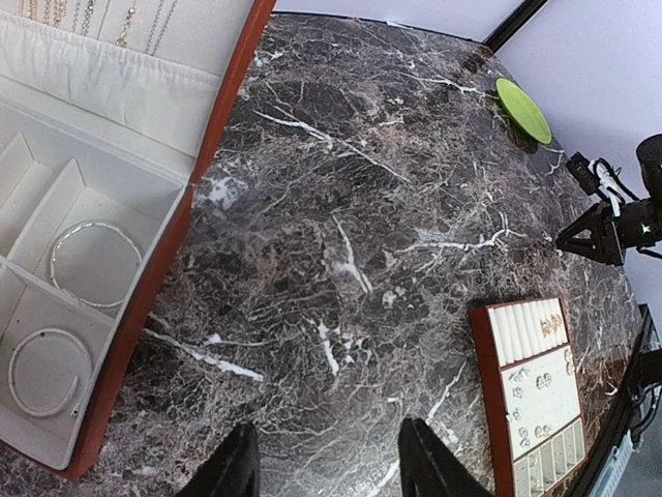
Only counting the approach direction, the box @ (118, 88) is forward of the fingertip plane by 0.123 m.
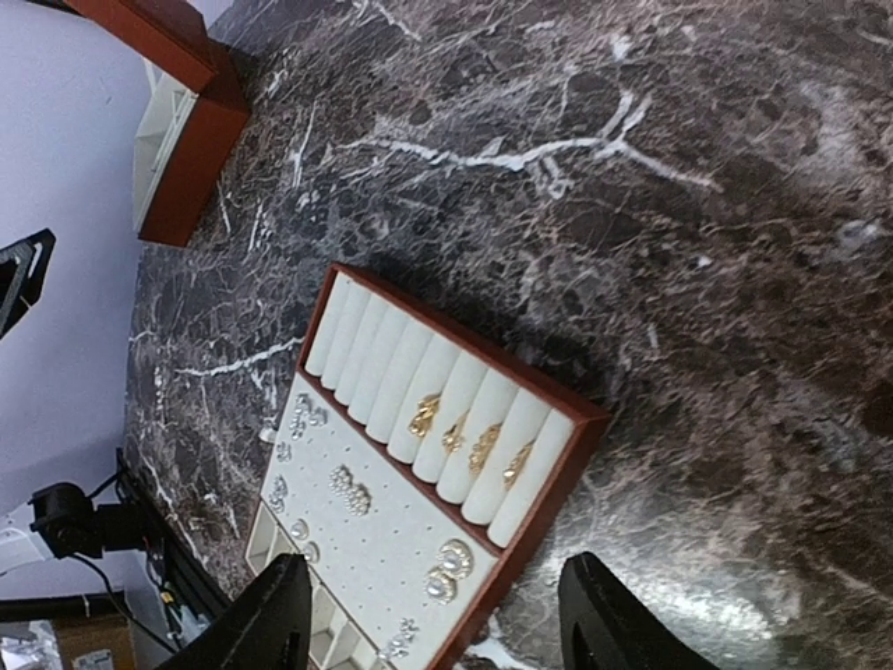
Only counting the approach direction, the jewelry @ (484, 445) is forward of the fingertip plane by 0.072 m.
